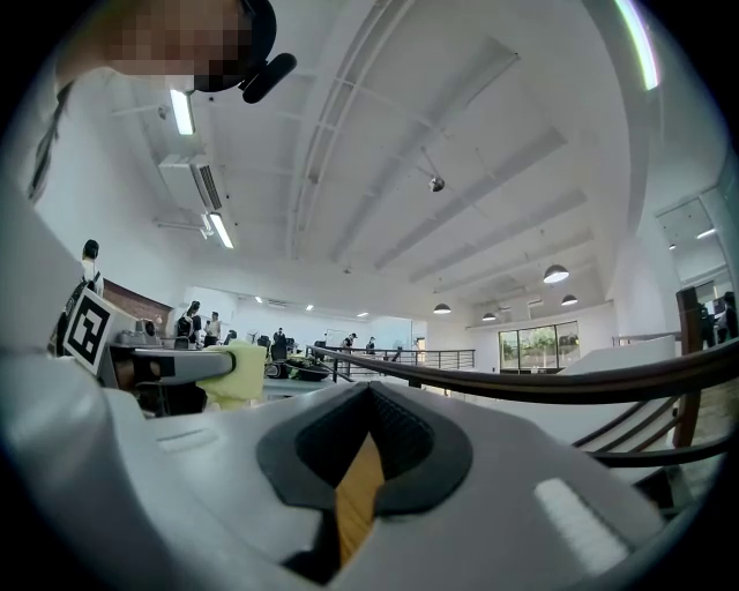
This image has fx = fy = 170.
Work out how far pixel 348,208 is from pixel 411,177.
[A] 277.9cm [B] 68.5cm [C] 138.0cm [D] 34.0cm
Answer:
[C] 138.0cm
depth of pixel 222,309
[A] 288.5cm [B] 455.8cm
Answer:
[B] 455.8cm
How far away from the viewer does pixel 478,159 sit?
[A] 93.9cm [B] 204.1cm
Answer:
[B] 204.1cm
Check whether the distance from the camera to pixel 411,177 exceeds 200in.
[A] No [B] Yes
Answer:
[A] No
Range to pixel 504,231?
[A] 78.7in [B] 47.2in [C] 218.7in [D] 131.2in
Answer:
[D] 131.2in
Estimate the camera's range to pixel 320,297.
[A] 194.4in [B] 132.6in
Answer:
[A] 194.4in
